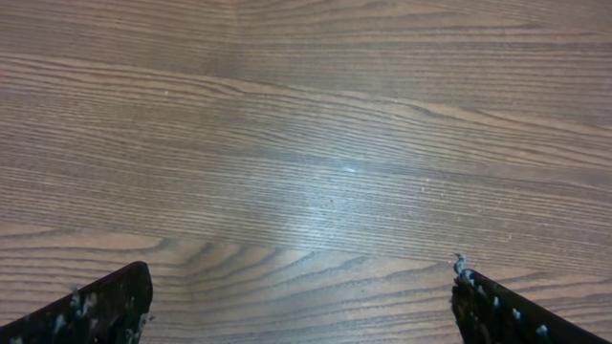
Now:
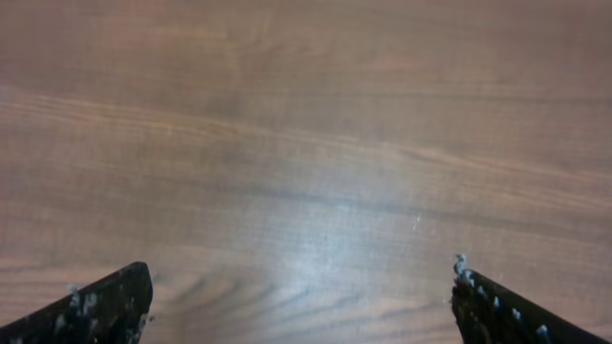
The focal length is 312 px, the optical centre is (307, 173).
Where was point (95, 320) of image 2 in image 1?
on the gripper
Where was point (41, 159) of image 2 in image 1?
[36, 124]
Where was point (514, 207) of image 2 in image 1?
[530, 166]
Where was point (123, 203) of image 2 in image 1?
[124, 168]
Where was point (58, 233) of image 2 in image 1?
[63, 200]
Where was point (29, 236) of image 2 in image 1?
[35, 203]
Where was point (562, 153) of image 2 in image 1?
[589, 106]
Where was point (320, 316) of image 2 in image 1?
[326, 277]
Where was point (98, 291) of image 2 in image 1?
on the gripper
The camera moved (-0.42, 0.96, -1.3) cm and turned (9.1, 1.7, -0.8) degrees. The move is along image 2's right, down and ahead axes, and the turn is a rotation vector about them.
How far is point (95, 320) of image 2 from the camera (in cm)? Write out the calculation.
Match in image 1: it moves with the camera, so can't triangulate
Depth by eye ≈ 7.1 cm
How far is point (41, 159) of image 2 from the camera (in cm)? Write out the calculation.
Match in image 1: (36, 124)
Lens distortion: small
With the camera's turn undone = (36, 124) rotated by (-9.1, -1.7, 0.8) degrees = (24, 169)
Shift in x = 24 - 41 = -17 px
Pixels from centre = 24 - 307 = -283 px
Depth = (focal length * move right - pixels from centre * move ahead) / shift = (312 * (-0.42) - (-283) * (-1.3)) / (-17) = (-131.04 - 367.9) / (-17) = -498.94 / (-17) = 29.3 cm
